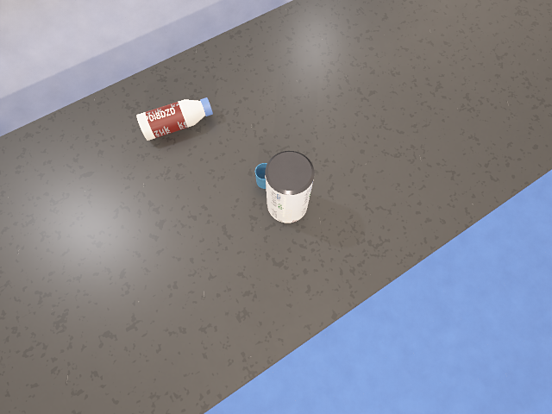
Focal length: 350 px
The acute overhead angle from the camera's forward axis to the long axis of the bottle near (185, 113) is 68 degrees.
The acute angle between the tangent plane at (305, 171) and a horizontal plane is 0 degrees.
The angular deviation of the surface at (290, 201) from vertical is 0 degrees.
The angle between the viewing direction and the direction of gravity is 22 degrees.
